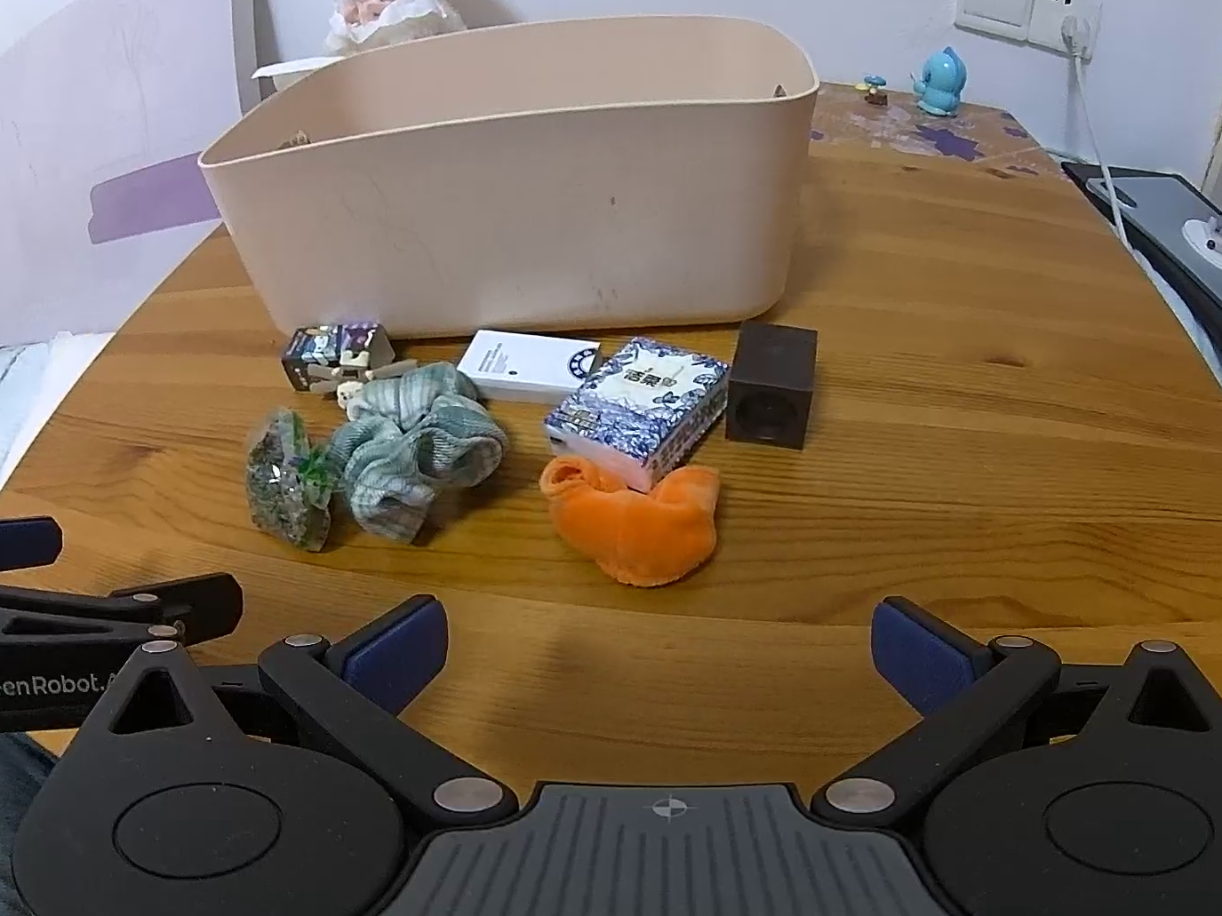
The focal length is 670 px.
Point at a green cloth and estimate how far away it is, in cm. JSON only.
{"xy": [416, 448], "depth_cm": 20.5}
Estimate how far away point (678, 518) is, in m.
0.211
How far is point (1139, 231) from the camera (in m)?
0.491
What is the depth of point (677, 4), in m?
0.564
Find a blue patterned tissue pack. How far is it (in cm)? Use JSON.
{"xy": [638, 411], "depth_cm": 23.9}
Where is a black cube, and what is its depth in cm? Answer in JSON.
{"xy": [771, 399], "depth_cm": 24.2}
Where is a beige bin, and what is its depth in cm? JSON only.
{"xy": [531, 198], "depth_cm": 24.0}
